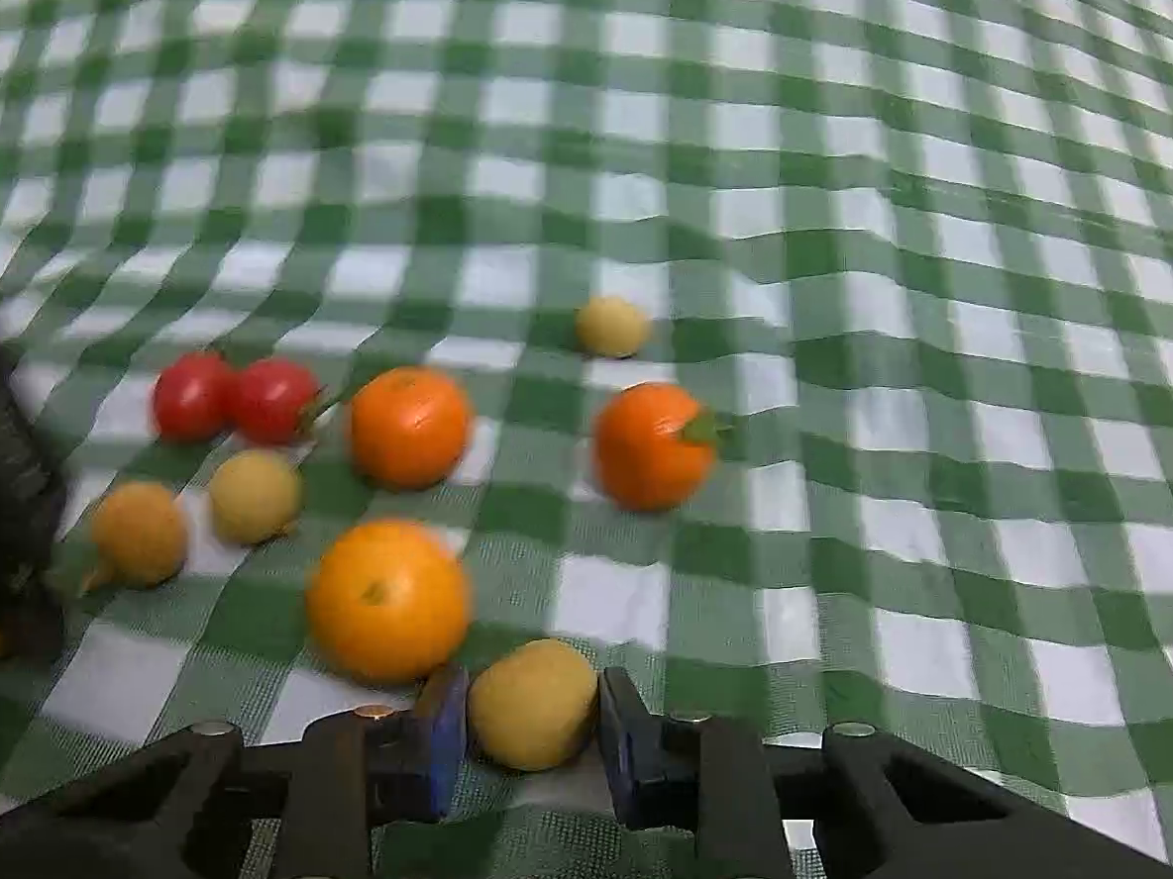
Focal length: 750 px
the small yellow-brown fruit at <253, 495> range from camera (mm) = 200
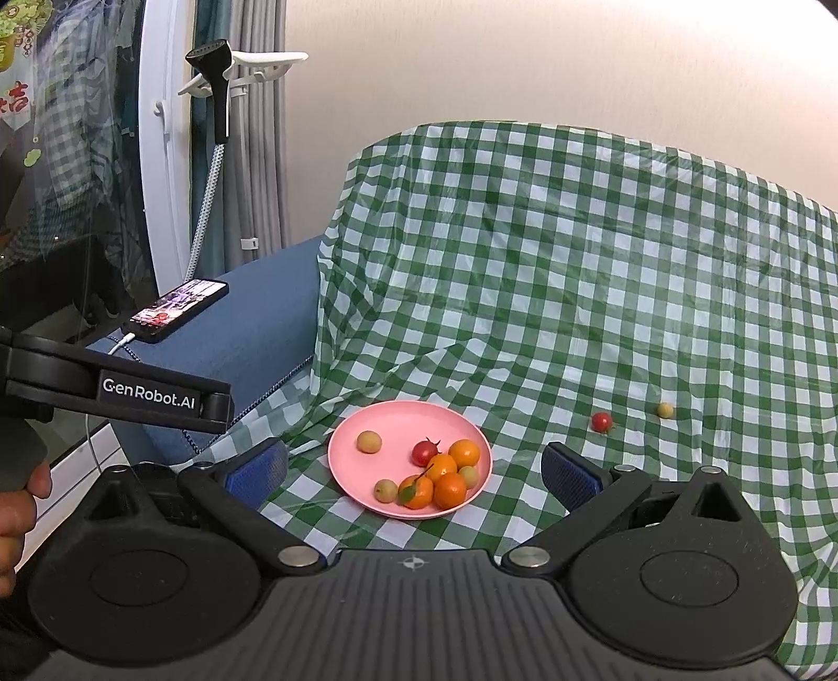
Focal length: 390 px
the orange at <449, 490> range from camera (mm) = 399
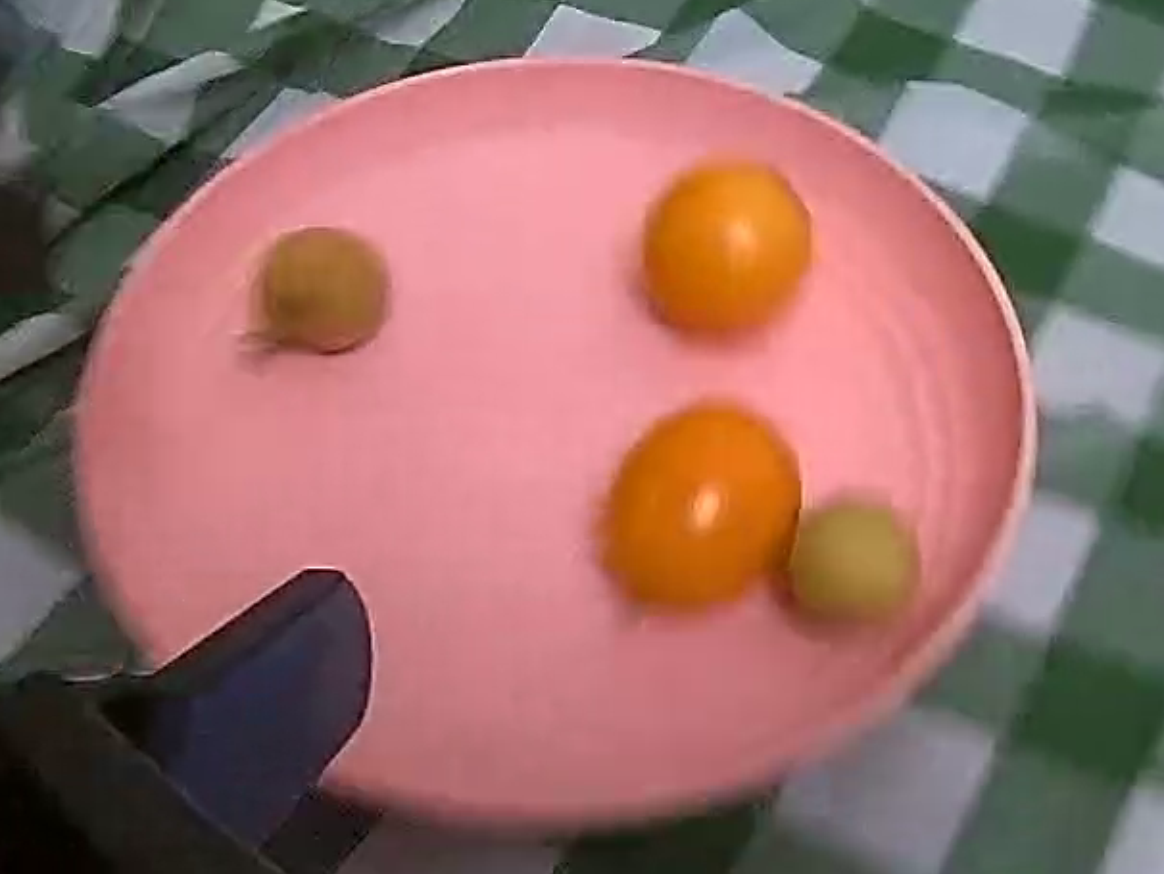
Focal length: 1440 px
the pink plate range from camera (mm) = 300
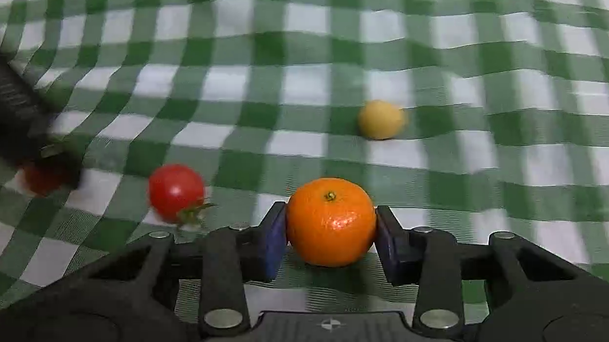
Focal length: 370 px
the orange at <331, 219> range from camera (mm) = 122
